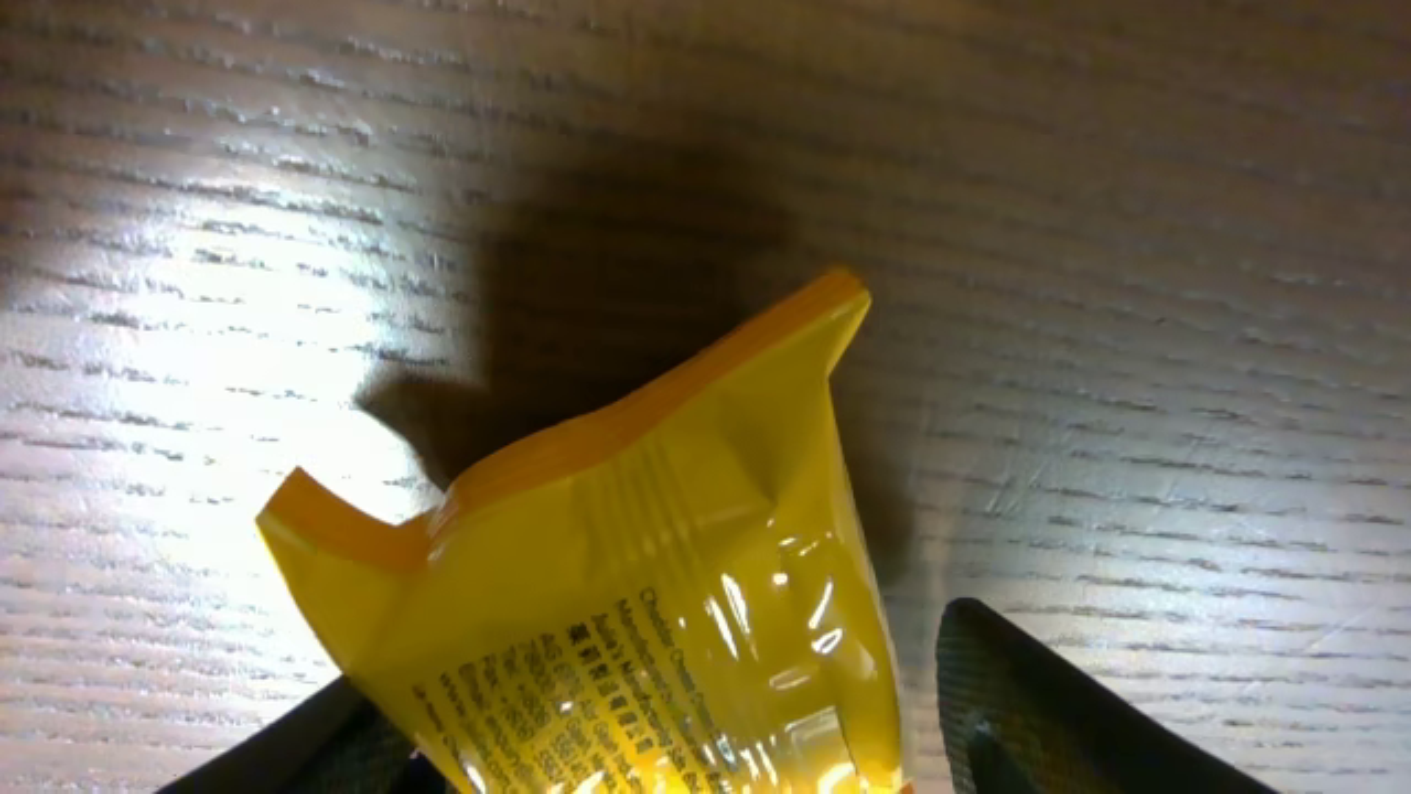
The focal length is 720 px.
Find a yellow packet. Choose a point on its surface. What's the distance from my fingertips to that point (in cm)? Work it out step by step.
Where the fingertips would meet: pixel (698, 656), depth ≈ 9.5 cm
Yellow packet: pixel (609, 629), depth ≈ 6.3 cm
Forward = object depth - fingertip depth = 6.3 - 9.5 = -3.2 cm
Right of the fingertips ≈ -0.8 cm
Down from the fingertips ≈ -1.4 cm
Total distance = √(forward² + right² + down²) = √((-3.2)² + (-0.8)² + (-1.4)²) = 3.6 cm
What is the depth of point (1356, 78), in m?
0.076
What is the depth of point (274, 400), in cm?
7.8
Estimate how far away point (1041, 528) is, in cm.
9.9
